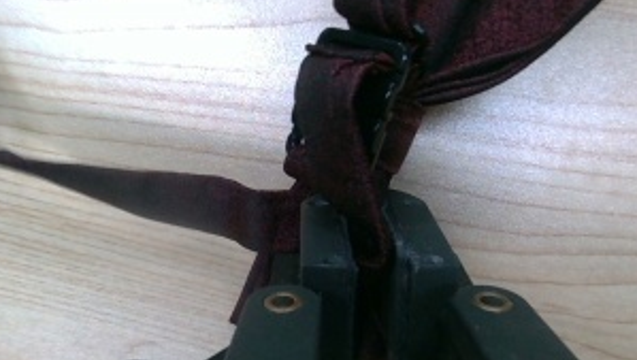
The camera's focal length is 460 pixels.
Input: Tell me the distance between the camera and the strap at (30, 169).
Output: It's roughly 0.121 meters from the lens.
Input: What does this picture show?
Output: A dark gripper is at a dark maroon fabric strap with a black buckle, above a pale wood-grain surface.
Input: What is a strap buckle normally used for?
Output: It is used to fasten a strap or adjust its length.
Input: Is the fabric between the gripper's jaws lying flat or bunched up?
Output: It is bunched up and folded over.
